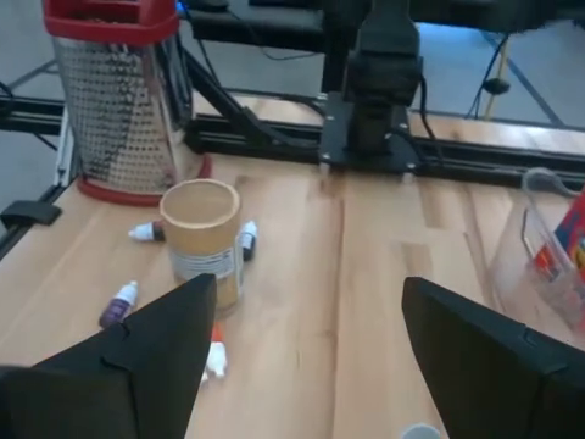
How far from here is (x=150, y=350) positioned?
0.210 ft

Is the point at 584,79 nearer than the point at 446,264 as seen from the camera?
No

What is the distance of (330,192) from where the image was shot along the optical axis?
49.3cm

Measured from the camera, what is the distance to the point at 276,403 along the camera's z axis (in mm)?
293

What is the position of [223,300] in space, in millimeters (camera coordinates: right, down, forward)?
(-58, 68, 329)

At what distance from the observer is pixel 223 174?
1.666 feet

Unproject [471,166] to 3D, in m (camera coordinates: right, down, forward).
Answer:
(0.237, -0.071, 0.530)

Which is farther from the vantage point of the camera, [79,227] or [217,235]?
[79,227]

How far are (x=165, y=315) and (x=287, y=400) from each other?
248mm

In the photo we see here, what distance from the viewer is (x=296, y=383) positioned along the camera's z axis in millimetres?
305

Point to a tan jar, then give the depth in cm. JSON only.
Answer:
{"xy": [199, 238], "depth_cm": 27.9}

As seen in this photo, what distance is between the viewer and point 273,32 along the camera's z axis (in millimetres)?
836

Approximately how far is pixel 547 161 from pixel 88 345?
2.047 feet

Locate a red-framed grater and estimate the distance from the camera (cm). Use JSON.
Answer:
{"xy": [120, 99], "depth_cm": 39.6}

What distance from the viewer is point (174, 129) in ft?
1.39

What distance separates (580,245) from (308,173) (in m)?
0.30

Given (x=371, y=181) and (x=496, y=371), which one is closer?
(x=496, y=371)

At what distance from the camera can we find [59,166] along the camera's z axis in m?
0.48

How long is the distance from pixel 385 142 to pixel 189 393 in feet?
1.55
